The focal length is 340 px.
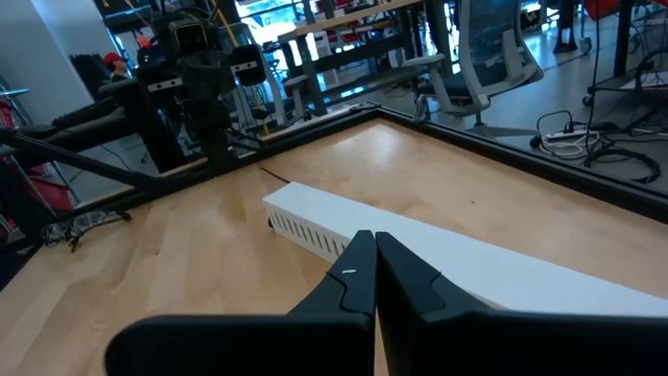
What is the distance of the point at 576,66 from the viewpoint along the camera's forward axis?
356.4 centimetres

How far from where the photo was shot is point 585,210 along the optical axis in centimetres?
33.4

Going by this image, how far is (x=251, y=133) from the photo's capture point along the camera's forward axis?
78.6cm

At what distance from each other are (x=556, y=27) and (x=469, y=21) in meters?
3.197

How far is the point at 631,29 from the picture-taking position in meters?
2.863

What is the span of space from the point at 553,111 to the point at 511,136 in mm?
565

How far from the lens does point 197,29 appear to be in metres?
0.527

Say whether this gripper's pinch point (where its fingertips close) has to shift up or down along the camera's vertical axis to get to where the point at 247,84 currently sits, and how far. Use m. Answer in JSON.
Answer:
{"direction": "up", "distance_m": 0.197}

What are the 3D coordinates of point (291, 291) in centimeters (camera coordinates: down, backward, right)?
(10.3, -34.0, -4.7)

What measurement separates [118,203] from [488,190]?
65.0cm

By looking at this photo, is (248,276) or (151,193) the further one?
(151,193)

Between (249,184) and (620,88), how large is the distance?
3.129 m

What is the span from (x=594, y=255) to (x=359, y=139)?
0.502 metres

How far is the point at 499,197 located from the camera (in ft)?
1.297

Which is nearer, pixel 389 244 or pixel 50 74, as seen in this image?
pixel 389 244

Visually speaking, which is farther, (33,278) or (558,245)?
(33,278)

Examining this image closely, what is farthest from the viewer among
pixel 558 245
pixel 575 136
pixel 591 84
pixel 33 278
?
pixel 591 84

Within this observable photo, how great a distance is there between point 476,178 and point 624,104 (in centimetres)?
276.3

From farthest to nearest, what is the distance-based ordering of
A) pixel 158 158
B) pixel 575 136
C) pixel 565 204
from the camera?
1. pixel 575 136
2. pixel 158 158
3. pixel 565 204

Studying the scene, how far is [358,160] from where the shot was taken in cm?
61.6

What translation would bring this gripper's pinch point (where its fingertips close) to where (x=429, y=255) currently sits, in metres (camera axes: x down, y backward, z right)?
(0.032, -0.154, 0.061)

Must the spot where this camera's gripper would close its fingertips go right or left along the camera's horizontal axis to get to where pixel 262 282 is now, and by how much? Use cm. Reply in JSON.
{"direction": "left", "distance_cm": 9.2}

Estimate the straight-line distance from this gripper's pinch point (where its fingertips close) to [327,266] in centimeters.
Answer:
26.0

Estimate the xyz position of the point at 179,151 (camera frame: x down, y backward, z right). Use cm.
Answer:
(-11.0, -97.4, -46.1)

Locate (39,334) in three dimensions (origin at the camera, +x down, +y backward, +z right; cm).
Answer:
(15.7, -36.3, -32.5)

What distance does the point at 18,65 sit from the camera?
3.248 metres

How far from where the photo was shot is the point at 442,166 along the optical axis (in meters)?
0.510
